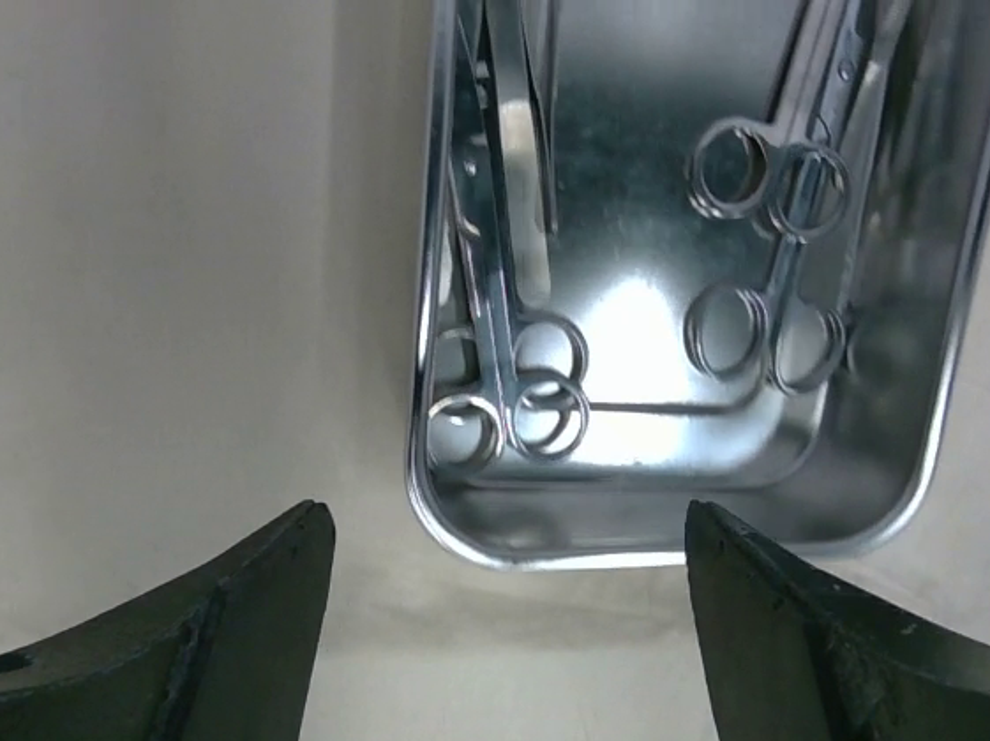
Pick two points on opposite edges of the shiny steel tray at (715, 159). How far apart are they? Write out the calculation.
True size ~ 16.3 cm
Edge pixels: (420, 284), (969, 284)
Size in the image = 969 - 420 = 549 px
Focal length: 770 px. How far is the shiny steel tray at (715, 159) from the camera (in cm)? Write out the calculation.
Distance from the camera = focal length * true size / size in the image = 770 * 16.3 / 549 = 22.9 cm
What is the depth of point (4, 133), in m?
0.184
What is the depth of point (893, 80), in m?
0.238
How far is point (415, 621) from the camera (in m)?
0.244
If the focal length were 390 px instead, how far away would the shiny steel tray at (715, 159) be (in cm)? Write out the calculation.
Distance from the camera = focal length * true size / size in the image = 390 * 16.3 / 549 = 11.6 cm
